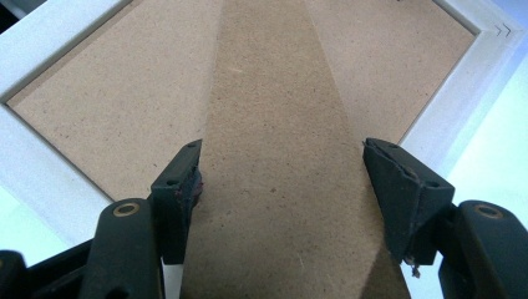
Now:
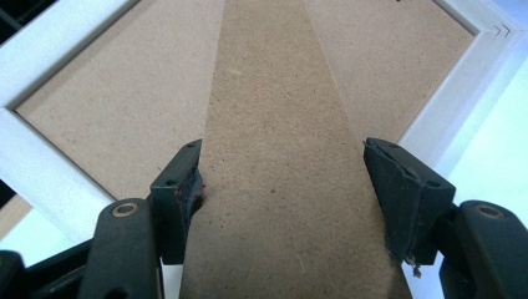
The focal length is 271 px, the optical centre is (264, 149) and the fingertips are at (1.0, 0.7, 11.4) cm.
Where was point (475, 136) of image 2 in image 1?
[473, 137]
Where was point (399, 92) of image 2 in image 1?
[401, 91]
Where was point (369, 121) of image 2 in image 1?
[371, 119]
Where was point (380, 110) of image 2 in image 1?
[382, 108]
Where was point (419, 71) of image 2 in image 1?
[420, 70]
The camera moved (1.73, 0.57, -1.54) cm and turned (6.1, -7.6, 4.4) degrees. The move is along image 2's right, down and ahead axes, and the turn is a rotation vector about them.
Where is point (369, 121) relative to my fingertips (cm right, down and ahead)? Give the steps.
Match in image 1: (371, 119)
Lens distortion: small
Without the rotation = (371, 119) rotated by (-6.1, 7.6, -4.4) degrees = (412, 137)
Shift in x = 412 − 369 = 43 px
Pixels from centre = 412 − 264 = 148 px
Depth = (focal length × move right − pixels from centre × move ahead) / shift = (271 × 1.73 − 148 × (-1.54)) / 43 = (468.83 − (-227.92)) / 43 = 696.75 / 43 = 16.2 cm
Right of the camera = (x − centre x) × depth / focal length = (369 − 264) × 16.2 / 271 = 6.3 cm
Down from the camera = (y − centre y) × depth / focal length = (121 − 149) × 16.2 / 271 = -1.7 cm
From the fingertips = (right, down, depth) − fingertips = (6.3, -1.7, 16.2) − (1.0, 0.7, 11.4) = (5.3, -2.4, 4.8) cm
Between the fingers? no
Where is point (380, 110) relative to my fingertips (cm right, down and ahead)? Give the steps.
Match in image 1: (382, 108)
Lens distortion: small
Without the rotation = (382, 108) rotated by (-6.1, 7.6, -4.4) degrees = (423, 125)
Shift in x = 423 − 380 = 43 px
Pixels from centre = 423 − 264 = 159 px
Depth = (focal length × move right − pixels from centre × move ahead) / shift = (271 × 1.73 − 159 × (-1.54)) / 43 = (468.83 − (-244.86)) / 43 = 713.69 / 43 = 16.6 cm
Right of the camera = (x − centre x) × depth / focal length = (380 − 264) × 16.6 / 271 = 7.1 cm
Down from the camera = (y − centre y) × depth / focal length = (110 − 149) × 16.6 / 271 = -2.4 cm
From the fingertips = (right, down, depth) − fingertips = (7.1, -2.4, 16.6) − (1.0, 0.7, 11.4) = (6.1, -3.1, 5.2) cm
Between the fingers? no
